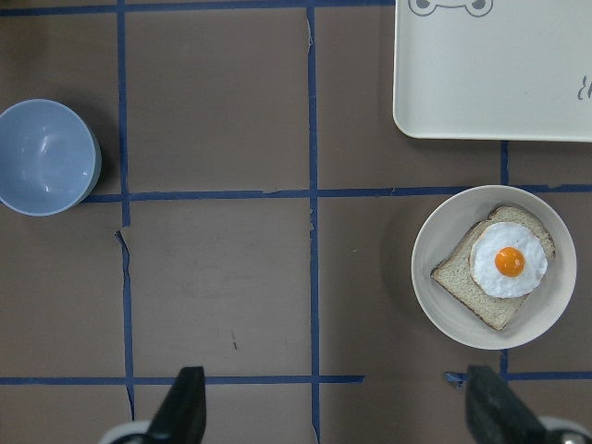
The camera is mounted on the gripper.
[request] In the camera's view, which direction should the gripper travel to get farther from the egg-topped slice at <509, 261>, right or left?
[reply] left
[request] Sweeping sideways from the photo's centre, which direction gets you to the edge without ever passing the egg-topped slice at <509, 261>, left or right?
[reply] left
